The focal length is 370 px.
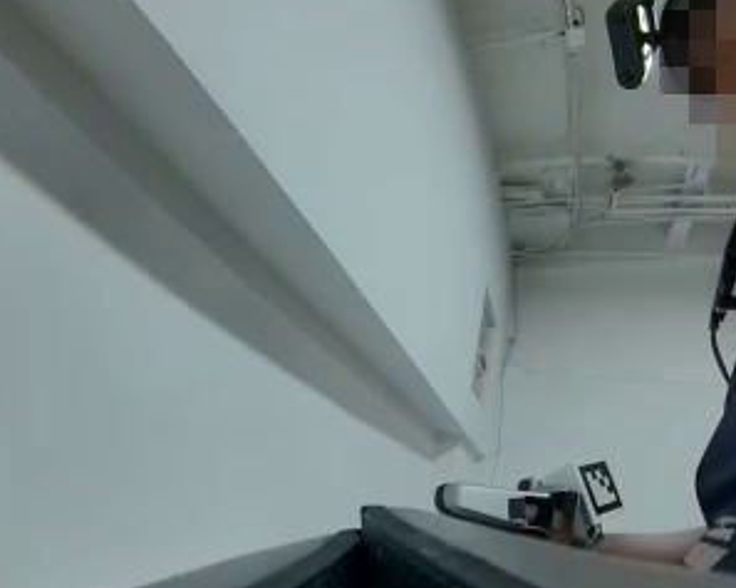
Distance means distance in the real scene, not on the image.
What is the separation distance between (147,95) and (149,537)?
63.1 cm

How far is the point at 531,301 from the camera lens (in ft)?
8.955

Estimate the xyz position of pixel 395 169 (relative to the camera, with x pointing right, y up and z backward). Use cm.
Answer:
(6.4, 29.1, -86.0)

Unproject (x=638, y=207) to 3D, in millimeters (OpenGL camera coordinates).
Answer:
(1820, 610, -2231)

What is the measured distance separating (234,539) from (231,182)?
64.9 centimetres

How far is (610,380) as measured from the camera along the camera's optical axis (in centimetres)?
220.2

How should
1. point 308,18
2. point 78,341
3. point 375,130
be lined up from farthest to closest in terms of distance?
point 375,130 > point 308,18 > point 78,341

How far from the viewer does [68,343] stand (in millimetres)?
384

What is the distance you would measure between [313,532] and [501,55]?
7.071ft

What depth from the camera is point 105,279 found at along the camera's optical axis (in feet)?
1.425

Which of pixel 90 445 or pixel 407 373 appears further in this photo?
pixel 407 373

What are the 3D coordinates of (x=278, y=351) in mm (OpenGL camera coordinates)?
(-185, -118, -756)

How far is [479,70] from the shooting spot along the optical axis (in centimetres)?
179.9

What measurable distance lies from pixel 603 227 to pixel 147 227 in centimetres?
313.1

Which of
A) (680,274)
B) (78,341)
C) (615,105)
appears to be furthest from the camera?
(680,274)

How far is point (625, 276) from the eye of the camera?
8.283 ft

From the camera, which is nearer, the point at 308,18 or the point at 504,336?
the point at 308,18

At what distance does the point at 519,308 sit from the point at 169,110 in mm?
2725

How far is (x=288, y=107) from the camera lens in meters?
0.512

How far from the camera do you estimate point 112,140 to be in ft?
1.422

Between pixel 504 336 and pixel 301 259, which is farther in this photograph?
pixel 504 336

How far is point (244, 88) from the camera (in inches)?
16.99

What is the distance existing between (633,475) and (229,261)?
8.130ft
